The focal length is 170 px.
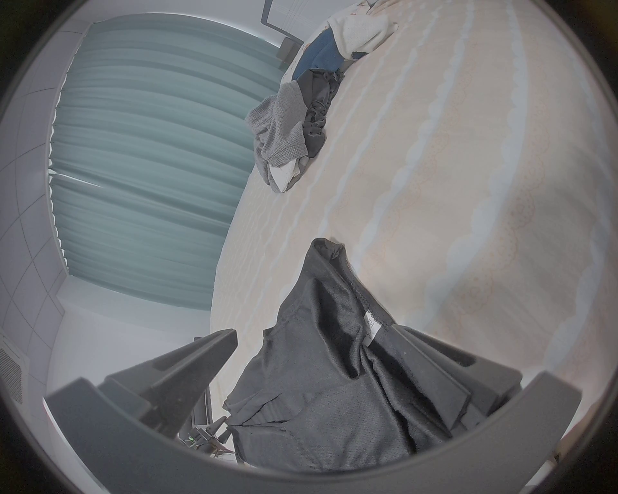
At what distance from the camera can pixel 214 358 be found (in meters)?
0.065

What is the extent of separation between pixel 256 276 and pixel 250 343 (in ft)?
0.528

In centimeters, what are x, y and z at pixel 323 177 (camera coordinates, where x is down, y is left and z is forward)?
(-10.6, -2.4, 24.4)

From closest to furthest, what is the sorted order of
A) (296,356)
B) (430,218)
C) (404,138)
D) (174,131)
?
1. (430,218)
2. (404,138)
3. (296,356)
4. (174,131)

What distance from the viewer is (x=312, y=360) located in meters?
0.160

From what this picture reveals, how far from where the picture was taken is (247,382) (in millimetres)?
277

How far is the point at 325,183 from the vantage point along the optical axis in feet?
0.776

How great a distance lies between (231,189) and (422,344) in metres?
1.673

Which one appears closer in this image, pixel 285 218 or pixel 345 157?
pixel 345 157

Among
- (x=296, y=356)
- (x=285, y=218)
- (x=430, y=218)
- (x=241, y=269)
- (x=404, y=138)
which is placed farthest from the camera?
(x=241, y=269)

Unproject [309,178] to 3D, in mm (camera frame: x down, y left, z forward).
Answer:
(-122, -2, 285)

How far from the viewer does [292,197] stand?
12.93 inches

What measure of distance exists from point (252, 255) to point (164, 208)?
151.1 cm

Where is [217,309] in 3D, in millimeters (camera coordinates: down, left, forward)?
(418, 609, 988)

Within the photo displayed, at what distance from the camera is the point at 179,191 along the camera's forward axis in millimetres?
1253

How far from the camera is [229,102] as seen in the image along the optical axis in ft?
3.187

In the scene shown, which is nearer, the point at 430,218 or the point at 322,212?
the point at 430,218

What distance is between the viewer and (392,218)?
13.0 centimetres

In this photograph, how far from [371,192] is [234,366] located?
1.931ft

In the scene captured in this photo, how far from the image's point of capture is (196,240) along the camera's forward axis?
5.251ft

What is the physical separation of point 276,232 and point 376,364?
0.298m

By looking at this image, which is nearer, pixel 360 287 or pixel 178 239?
pixel 360 287

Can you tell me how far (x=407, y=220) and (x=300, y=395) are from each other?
0.699 feet
